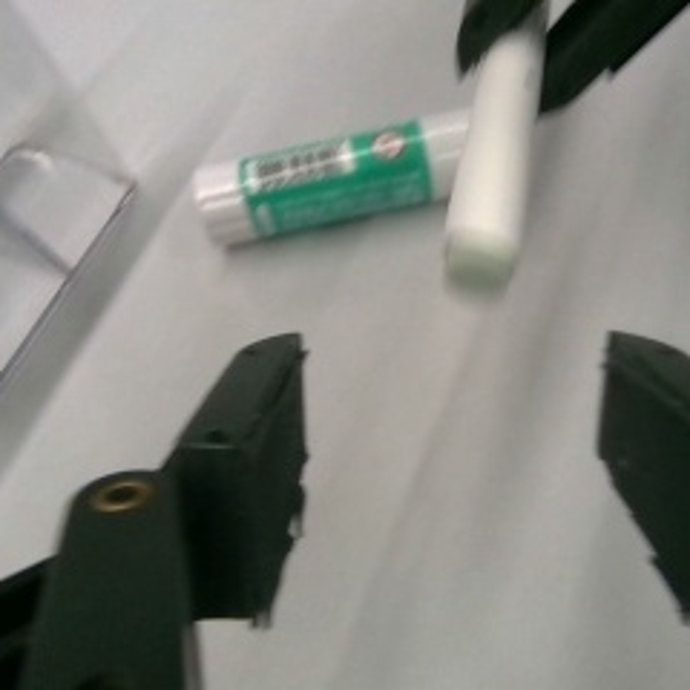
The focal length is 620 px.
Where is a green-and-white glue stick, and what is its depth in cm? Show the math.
Location: (332, 176)
Edge pixels: (327, 140), (345, 219)
Apparent span = √((345 - 327)² + (219 - 140)²) = 81 px
Real span ≈ 2.4 cm
Depth = focal length × real span / apparent span = 620 × 2.4 / 81 = 18.4 cm
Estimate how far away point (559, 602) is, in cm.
15.5
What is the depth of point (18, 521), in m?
0.176
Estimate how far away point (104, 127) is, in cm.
23.4
